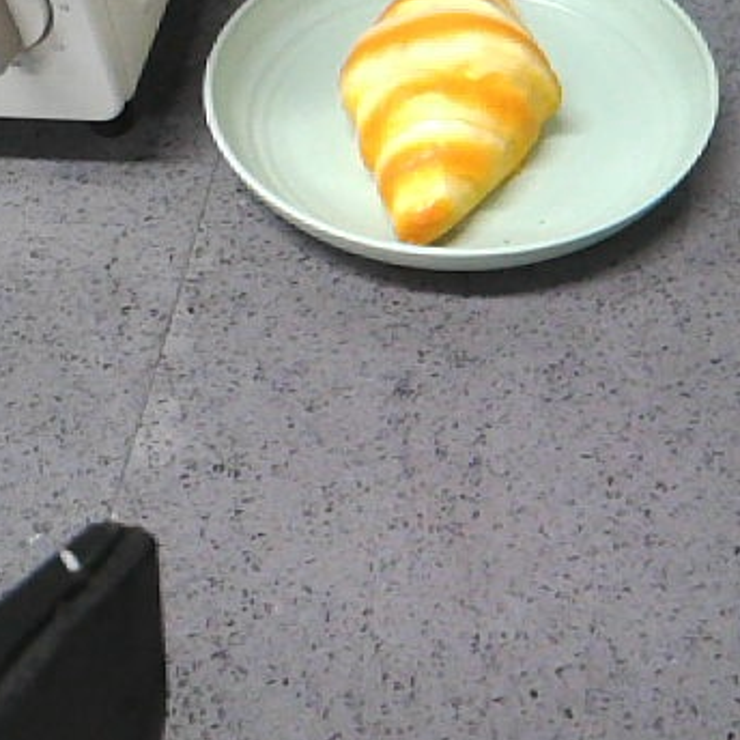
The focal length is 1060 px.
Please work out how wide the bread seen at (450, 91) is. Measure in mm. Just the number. 75
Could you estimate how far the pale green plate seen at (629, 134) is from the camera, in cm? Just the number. 41.7
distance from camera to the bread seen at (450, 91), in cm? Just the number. 37.6
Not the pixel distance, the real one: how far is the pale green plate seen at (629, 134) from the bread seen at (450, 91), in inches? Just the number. 3.3
